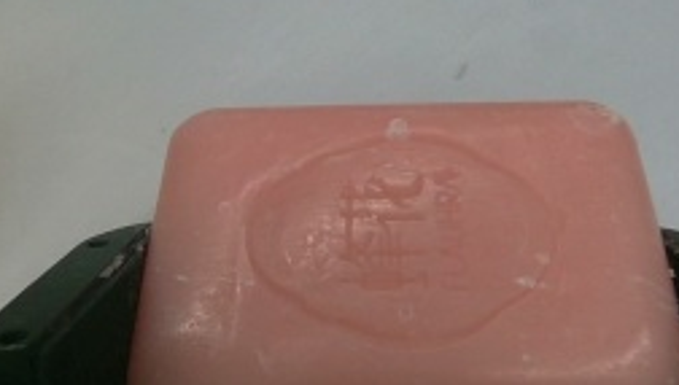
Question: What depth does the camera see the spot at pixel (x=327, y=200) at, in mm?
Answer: 82 mm

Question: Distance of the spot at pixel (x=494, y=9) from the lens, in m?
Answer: 0.153 m

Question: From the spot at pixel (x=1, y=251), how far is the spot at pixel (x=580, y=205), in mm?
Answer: 116 mm

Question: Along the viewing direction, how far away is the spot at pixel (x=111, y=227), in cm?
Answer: 12.7 cm

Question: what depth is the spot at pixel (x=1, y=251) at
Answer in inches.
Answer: 4.9 in

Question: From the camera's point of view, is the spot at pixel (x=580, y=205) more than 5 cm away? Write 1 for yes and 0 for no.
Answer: 1

